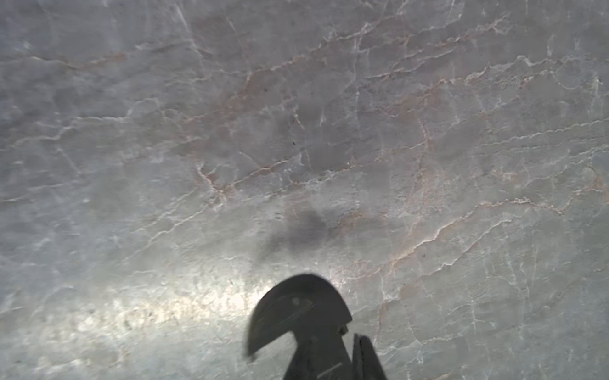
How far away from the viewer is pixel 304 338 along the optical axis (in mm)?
178

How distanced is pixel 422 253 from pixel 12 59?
0.215m

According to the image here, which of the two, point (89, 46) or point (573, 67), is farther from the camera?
point (573, 67)

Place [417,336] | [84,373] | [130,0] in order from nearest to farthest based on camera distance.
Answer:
[130,0] → [84,373] → [417,336]

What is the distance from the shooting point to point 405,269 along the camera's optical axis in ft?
0.609

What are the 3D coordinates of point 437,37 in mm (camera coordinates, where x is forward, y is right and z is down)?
(162, 74, -79)

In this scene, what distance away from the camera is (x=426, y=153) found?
0.174m

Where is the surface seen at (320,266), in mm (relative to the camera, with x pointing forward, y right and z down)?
(175, 10, 40)

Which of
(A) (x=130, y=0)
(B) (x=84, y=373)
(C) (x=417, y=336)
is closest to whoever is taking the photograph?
(A) (x=130, y=0)

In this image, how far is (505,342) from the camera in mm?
212

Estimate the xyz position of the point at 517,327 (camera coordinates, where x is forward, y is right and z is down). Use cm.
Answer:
(21.1, 15.4, 9.3)

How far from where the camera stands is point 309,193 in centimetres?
16.6

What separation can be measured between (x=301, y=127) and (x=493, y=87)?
11.9 cm

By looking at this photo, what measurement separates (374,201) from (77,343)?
0.531ft

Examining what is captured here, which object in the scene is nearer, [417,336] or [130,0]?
[130,0]

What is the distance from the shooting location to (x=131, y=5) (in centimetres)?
13.8

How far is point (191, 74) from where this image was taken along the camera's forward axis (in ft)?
0.481

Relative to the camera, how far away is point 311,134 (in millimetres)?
161

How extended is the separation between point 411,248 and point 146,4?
0.582ft

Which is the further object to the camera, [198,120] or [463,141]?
[463,141]

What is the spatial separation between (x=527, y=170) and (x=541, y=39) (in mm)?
76

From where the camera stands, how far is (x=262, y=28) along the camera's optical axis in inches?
5.81

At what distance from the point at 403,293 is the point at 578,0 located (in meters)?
0.201
